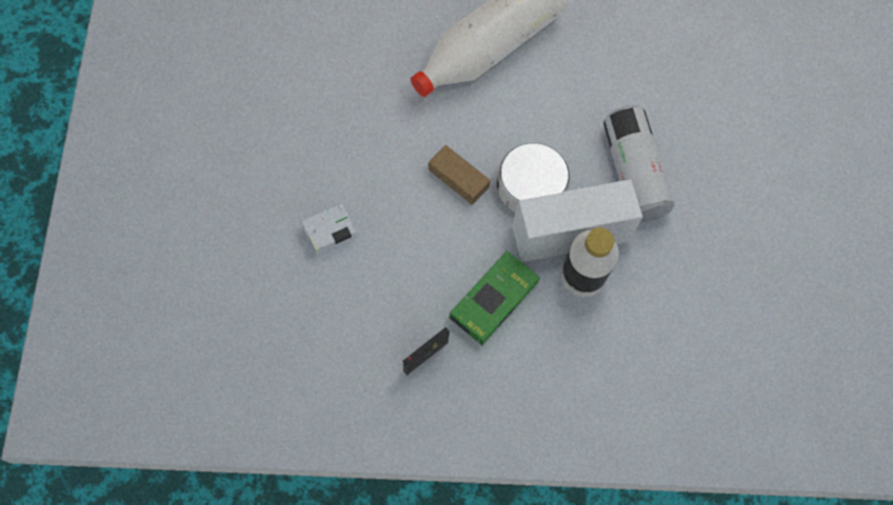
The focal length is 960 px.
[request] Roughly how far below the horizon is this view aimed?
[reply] Approx. 69 deg
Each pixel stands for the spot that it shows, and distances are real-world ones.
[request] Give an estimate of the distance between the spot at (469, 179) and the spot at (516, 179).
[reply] Approx. 5.7 cm
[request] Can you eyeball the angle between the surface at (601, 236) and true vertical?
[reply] Approx. 90 deg
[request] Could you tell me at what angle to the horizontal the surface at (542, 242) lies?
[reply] Approx. 90 deg
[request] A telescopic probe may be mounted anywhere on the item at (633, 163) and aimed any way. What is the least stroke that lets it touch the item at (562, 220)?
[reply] Approx. 0.4 cm
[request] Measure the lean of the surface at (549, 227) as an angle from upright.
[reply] Approx. 89 deg
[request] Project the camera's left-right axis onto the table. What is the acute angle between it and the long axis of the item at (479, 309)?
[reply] Approx. 49 deg
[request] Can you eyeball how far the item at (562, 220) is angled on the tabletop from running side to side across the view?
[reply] Approx. 12 deg
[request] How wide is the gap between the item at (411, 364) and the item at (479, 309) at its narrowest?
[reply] Approx. 2.1 cm
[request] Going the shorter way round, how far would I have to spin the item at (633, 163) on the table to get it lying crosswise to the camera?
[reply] Approx. 78 deg
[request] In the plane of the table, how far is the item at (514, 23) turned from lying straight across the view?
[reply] Approx. 41 deg
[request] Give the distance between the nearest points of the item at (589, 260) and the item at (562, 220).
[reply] Approx. 0.4 cm
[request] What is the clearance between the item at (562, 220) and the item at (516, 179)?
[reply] Approx. 0.4 cm
